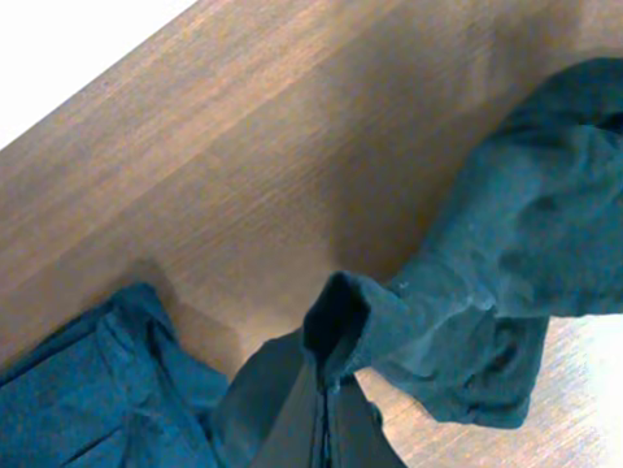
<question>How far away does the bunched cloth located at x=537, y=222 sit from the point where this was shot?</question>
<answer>Roughly 36.3 cm from the viewpoint.</answer>
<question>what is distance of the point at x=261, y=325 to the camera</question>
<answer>The depth is 43.0 cm.</answer>
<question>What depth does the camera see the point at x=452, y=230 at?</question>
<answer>Around 36.6 cm.</answer>
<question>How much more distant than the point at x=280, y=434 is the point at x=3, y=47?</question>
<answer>Estimated 33.3 cm.</answer>
